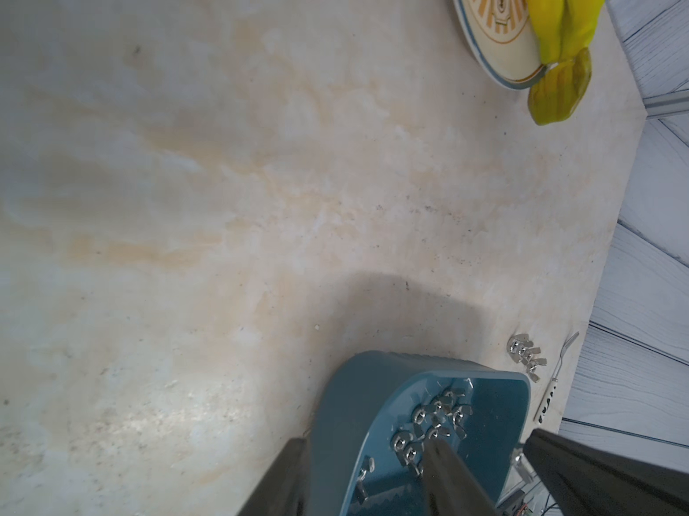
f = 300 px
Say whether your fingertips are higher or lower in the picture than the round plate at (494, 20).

Lower

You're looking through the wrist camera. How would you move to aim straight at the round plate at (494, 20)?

Right: 11.4 centimetres, up: 15.3 centimetres

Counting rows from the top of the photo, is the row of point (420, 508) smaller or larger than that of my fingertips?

Larger

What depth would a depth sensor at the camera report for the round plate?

About 24.2 centimetres

